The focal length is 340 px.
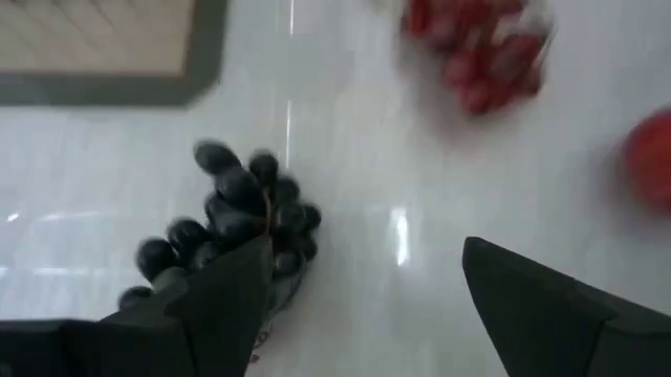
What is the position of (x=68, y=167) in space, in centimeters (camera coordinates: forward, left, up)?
(21.0, 16.9, 1.5)

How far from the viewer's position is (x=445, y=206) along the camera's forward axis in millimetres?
199

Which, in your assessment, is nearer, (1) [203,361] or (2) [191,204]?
(1) [203,361]

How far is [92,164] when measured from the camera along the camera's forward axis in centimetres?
21.0

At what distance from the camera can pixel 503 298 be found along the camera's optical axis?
84 mm

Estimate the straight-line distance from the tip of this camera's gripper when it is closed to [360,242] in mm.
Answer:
87

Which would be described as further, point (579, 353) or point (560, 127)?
point (560, 127)

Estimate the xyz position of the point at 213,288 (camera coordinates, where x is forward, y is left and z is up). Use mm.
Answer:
(70, 26, -20)

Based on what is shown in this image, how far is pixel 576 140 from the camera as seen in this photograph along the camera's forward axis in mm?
206

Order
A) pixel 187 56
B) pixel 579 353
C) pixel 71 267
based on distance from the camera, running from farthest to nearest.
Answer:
pixel 187 56 → pixel 71 267 → pixel 579 353

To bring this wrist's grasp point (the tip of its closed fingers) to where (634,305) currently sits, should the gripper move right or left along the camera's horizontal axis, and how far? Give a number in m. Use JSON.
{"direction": "right", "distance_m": 0.046}

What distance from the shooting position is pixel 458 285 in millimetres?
189

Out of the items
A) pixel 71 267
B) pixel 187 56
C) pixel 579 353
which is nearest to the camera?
pixel 579 353

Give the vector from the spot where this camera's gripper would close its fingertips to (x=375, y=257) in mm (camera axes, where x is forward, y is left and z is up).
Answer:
(84, -11, -18)

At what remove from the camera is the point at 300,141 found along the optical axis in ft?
0.688

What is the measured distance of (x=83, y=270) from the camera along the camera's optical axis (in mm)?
196

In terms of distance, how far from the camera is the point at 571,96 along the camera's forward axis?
0.694ft

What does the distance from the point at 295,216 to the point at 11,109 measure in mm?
209

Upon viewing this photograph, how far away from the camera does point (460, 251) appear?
0.193 m

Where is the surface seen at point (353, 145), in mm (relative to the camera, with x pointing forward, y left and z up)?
(208, -9, 29)

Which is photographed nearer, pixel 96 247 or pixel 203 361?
pixel 203 361

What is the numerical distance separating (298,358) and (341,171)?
10.8 cm

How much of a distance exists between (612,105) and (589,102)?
0.55 inches

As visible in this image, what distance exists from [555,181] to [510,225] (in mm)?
40

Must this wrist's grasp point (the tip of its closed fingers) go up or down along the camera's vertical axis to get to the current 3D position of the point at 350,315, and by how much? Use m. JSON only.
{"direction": "down", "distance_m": 0.049}

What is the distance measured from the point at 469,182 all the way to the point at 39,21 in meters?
0.307

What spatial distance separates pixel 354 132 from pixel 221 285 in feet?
0.504
